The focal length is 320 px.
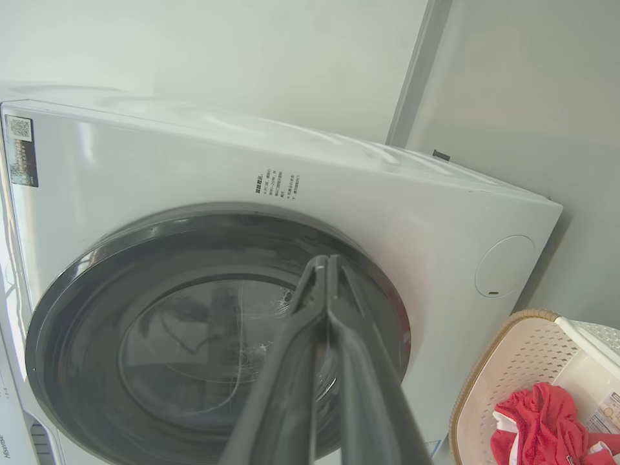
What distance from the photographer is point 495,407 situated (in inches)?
17.56

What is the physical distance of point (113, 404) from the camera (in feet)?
1.462

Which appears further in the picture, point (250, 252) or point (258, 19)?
point (258, 19)

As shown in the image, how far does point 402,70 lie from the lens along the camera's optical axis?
2.941 ft

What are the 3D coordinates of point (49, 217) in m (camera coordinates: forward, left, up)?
(0.355, 0.273, 0.015)

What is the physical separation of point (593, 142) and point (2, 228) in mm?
776

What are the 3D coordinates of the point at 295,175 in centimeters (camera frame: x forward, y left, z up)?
(37.4, 1.6, 6.5)

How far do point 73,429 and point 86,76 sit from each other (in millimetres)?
775

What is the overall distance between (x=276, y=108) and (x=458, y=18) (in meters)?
0.552

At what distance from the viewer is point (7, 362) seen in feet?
1.452

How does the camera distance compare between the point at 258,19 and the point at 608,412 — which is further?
the point at 258,19

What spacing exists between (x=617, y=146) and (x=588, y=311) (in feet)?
0.783

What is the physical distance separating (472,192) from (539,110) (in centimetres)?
29.7

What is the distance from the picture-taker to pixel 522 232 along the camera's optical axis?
0.450m

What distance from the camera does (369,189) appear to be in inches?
15.45

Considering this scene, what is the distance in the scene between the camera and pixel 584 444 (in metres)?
0.331

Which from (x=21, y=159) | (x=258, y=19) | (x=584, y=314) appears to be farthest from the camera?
(x=258, y=19)

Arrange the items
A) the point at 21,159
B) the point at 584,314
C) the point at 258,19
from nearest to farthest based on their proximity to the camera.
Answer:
the point at 21,159, the point at 584,314, the point at 258,19

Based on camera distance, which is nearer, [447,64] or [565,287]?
[565,287]

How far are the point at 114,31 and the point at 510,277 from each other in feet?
3.235

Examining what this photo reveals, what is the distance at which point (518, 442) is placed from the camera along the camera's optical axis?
0.397 metres

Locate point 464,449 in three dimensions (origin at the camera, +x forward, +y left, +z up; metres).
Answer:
(0.443, -0.238, -0.338)

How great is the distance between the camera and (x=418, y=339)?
49.5 centimetres
